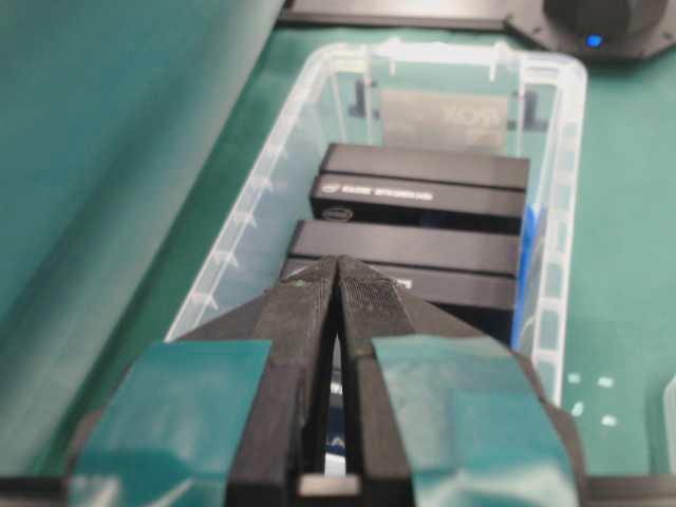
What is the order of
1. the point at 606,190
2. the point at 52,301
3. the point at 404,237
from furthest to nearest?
1. the point at 606,190
2. the point at 52,301
3. the point at 404,237

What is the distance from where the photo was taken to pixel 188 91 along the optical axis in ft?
1.993

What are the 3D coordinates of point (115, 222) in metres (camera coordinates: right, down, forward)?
(-0.165, -0.021, 0.527)

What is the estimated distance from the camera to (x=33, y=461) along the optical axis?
0.461m

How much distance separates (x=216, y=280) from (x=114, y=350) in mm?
204

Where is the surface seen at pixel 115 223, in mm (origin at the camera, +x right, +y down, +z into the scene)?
(-165, -20, 527)

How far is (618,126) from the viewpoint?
0.609 meters

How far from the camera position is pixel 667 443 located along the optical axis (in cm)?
42.3

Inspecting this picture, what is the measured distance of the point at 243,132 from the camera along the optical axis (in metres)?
0.662

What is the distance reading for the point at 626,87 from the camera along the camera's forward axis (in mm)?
641

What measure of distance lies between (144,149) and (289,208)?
0.181m

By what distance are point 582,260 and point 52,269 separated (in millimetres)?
395

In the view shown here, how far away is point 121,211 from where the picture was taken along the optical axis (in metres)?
0.533

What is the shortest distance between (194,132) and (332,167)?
0.213 m

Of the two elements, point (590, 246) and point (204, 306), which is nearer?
point (204, 306)

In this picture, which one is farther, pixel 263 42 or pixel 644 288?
pixel 263 42

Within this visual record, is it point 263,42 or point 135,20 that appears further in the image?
point 263,42

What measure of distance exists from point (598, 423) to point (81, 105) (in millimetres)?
419

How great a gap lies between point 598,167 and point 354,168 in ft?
0.826

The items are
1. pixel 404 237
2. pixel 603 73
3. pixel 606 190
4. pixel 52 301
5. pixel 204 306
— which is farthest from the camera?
pixel 603 73

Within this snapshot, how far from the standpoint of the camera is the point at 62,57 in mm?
462

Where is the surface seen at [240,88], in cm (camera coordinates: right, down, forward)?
(-8.8, -16.4, 68.7)

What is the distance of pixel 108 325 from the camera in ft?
1.717
